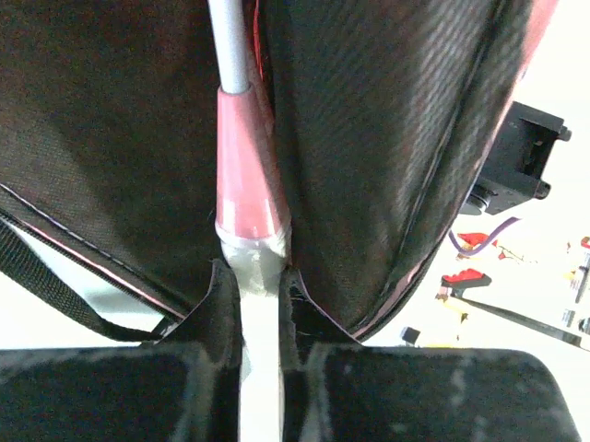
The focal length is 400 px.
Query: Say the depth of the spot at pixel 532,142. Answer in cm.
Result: 30.0 centimetres
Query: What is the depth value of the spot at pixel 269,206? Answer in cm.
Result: 11.1 centimetres
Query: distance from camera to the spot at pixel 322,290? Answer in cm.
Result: 12.9 centimetres
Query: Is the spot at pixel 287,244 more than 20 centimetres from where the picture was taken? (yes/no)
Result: No
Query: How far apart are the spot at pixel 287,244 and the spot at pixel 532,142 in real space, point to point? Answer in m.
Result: 0.259 metres
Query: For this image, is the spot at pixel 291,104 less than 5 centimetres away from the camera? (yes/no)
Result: No
